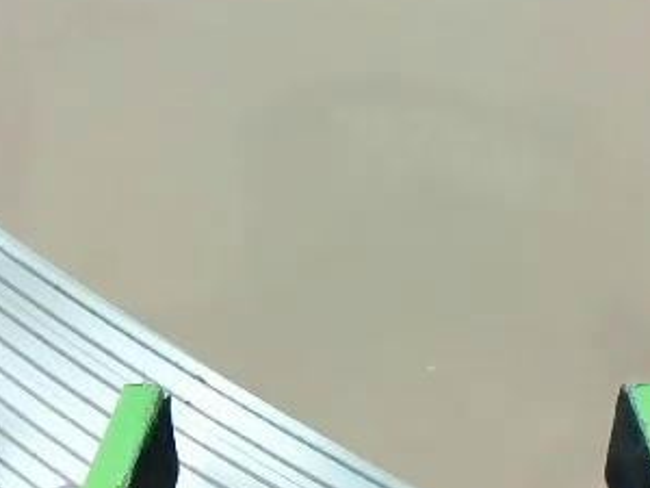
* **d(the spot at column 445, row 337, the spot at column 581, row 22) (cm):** 37
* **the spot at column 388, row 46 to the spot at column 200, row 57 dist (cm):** 20
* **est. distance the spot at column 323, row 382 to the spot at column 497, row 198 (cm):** 24
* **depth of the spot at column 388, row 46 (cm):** 79
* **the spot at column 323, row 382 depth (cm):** 72
